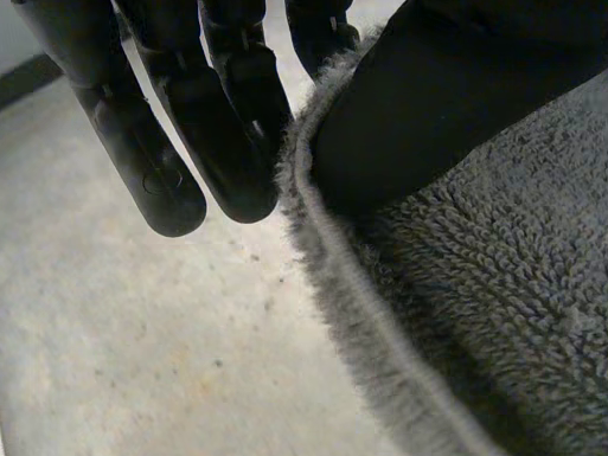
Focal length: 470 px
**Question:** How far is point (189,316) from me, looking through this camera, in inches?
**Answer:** 27 in

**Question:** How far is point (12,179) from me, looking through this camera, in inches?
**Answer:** 41 in

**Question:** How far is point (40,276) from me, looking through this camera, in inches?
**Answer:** 32 in

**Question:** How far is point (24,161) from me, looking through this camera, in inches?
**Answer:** 42 in

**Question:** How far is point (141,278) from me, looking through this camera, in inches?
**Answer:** 30 in

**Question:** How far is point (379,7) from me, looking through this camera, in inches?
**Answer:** 42 in

